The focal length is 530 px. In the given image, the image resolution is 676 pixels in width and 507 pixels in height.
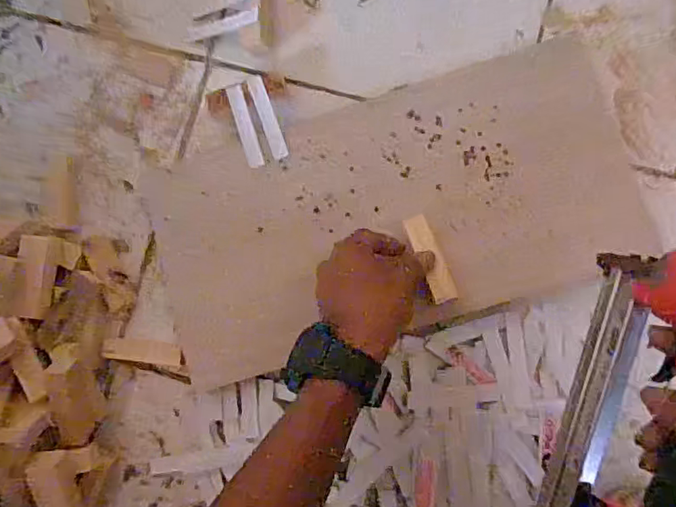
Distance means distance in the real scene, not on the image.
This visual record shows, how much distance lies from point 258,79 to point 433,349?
0.292 meters

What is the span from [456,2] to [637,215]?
256 millimetres

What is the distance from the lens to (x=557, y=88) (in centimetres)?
48.4

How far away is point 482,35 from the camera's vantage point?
1.607 ft

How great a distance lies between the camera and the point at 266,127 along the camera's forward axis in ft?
1.605

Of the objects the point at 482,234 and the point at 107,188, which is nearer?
the point at 482,234

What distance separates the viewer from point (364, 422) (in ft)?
1.482

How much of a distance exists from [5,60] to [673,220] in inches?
26.04

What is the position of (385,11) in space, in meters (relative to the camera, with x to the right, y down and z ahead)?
(0.046, -0.232, 0.509)

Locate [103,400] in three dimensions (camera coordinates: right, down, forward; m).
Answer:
(-0.218, 0.137, 0.496)

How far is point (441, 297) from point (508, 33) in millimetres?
254

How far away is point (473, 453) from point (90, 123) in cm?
47.9

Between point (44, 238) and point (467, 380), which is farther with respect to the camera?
point (44, 238)

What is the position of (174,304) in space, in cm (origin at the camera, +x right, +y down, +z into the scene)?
(-15.3, 4.8, 49.6)

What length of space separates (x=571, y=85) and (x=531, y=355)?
0.246 meters

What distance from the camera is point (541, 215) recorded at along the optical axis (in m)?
0.465

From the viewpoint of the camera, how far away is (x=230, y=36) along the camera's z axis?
517 mm

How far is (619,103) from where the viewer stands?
0.480 metres

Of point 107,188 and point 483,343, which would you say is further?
point 107,188

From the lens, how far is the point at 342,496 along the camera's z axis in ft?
1.515

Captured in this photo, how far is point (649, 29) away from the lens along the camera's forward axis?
1.570ft
